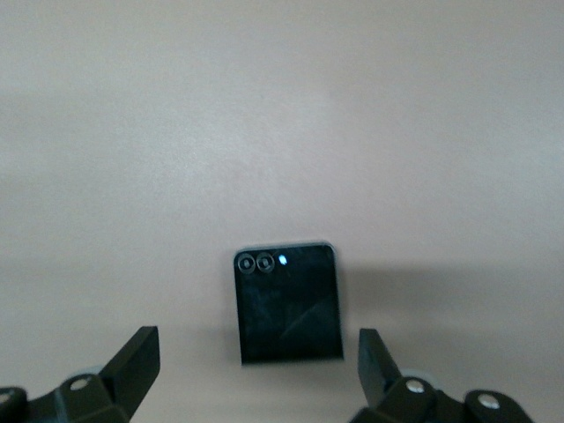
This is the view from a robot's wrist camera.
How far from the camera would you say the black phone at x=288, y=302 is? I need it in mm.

238 millimetres

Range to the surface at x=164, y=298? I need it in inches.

10.1 inches

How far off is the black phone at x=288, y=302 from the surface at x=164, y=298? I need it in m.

0.095 metres

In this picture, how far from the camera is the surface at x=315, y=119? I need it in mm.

250 millimetres

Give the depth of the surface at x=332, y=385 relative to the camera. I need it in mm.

245 millimetres

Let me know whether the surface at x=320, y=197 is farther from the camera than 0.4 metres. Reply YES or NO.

NO

